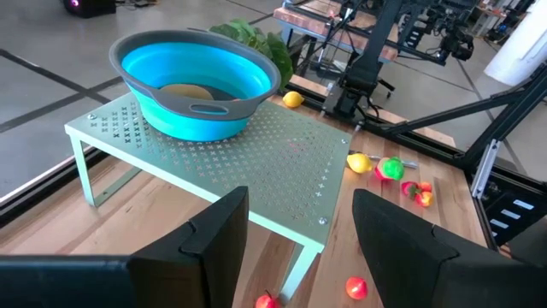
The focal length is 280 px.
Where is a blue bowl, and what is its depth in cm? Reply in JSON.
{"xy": [162, 58], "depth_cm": 38.7}
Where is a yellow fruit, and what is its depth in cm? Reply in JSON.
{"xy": [293, 99], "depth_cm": 75.7}
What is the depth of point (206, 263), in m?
0.061
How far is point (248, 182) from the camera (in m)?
0.313
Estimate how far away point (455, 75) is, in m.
4.046
